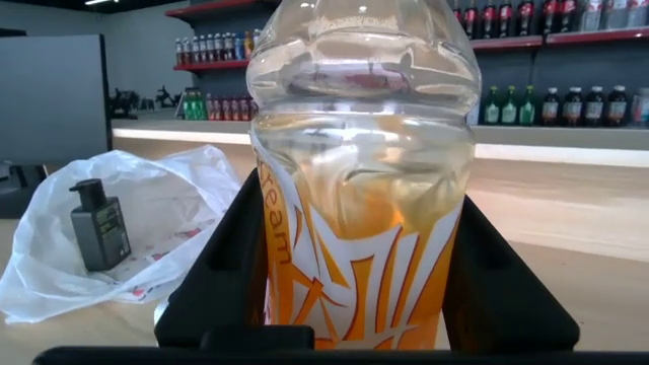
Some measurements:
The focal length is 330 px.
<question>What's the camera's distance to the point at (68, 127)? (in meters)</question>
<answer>0.795 m</answer>
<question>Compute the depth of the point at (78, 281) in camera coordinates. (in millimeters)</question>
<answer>482 mm</answer>
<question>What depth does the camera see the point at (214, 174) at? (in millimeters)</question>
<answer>558 mm</answer>
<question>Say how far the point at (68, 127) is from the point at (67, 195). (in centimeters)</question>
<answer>34.1 cm</answer>
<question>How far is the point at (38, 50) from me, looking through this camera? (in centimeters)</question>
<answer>76.8 cm</answer>
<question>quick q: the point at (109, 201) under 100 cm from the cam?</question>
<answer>yes</answer>
